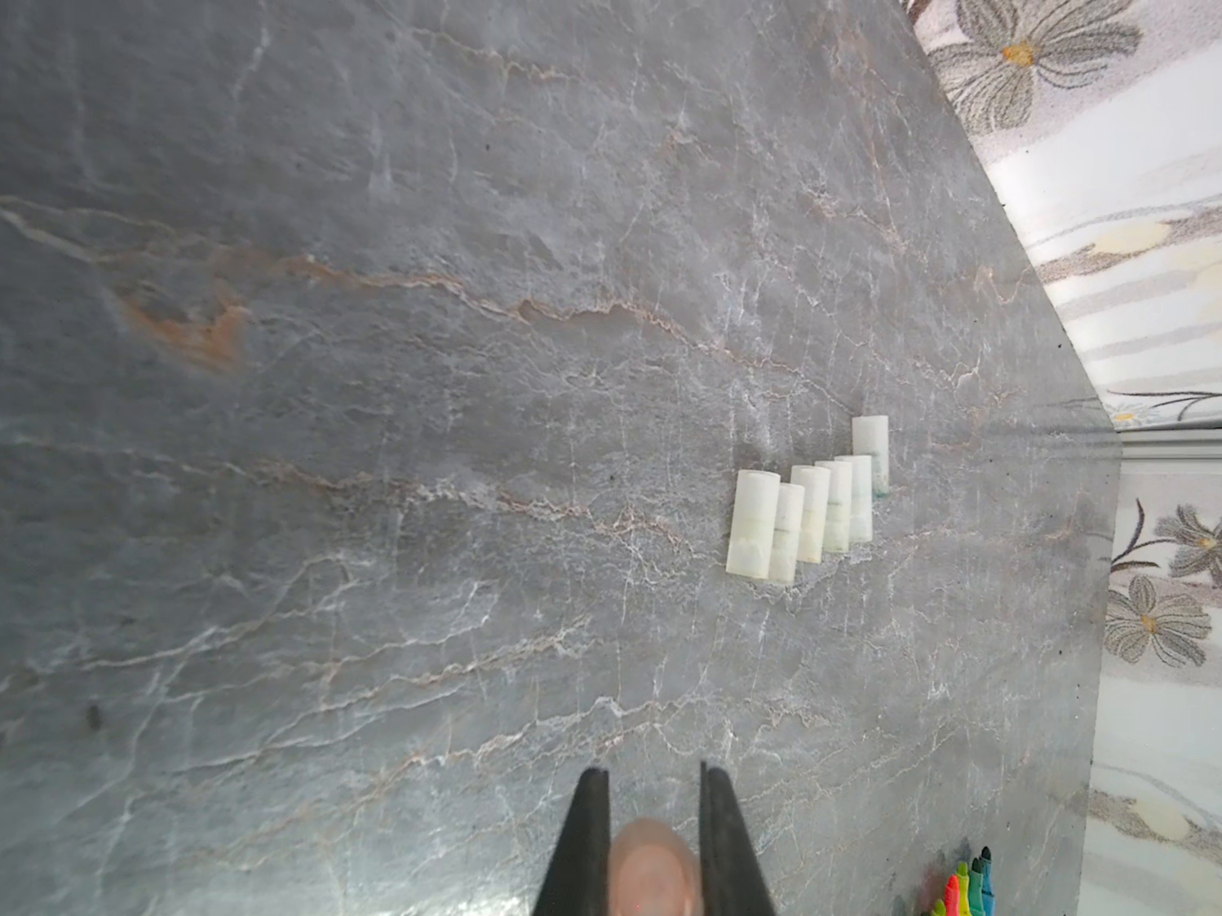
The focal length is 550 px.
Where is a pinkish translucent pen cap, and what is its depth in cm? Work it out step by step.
Pixel: (652, 898)
Endpoints: (608, 898), (701, 898)
Apparent span = 701 - 608 = 93 px
True span ≈ 1.1 cm
Depth = focal length · true span / apparent span = 550 · 1.1 / 93 = 6.5 cm
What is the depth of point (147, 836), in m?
0.10
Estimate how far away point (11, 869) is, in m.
0.09
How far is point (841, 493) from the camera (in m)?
0.23
